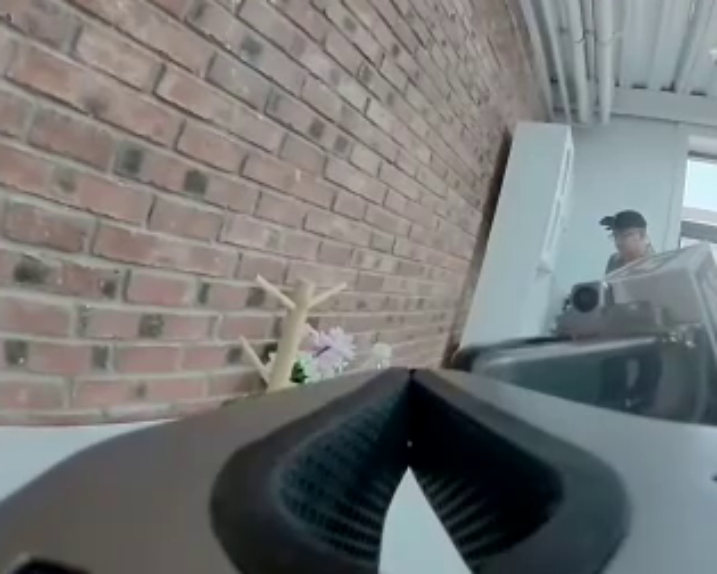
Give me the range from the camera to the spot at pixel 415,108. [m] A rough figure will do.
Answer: About 0.87 m
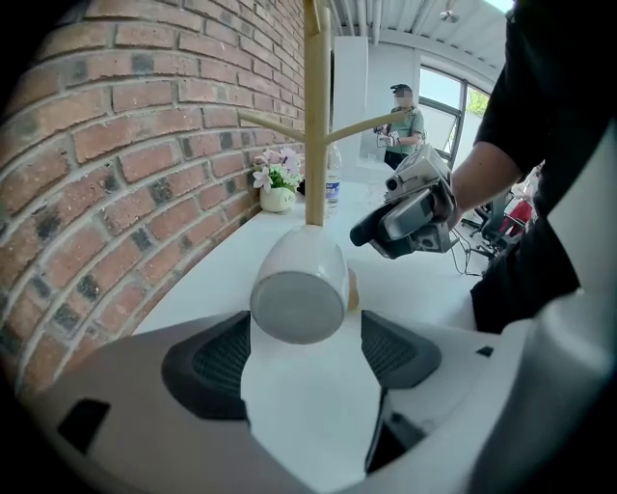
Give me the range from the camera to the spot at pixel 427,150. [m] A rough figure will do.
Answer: About 0.15 m
